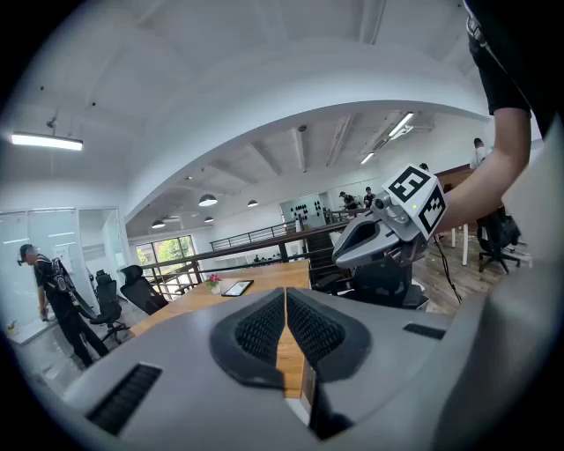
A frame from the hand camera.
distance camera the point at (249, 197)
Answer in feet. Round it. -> 21
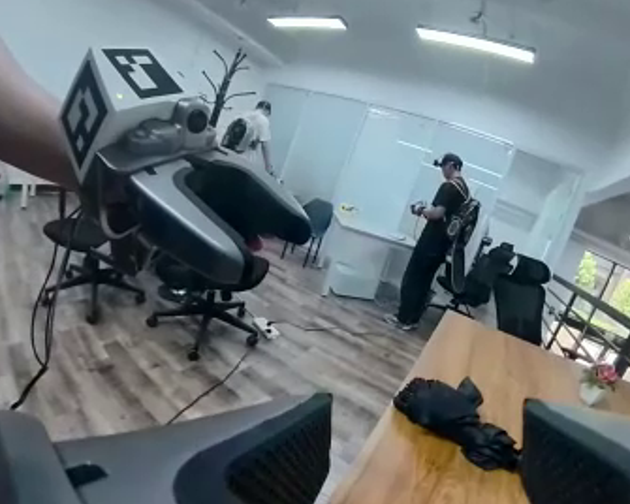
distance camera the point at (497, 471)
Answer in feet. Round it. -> 1
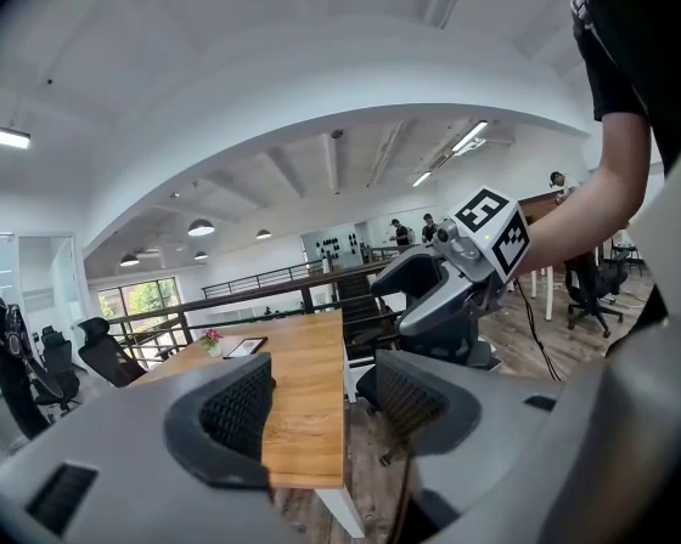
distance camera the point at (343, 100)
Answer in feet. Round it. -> 3
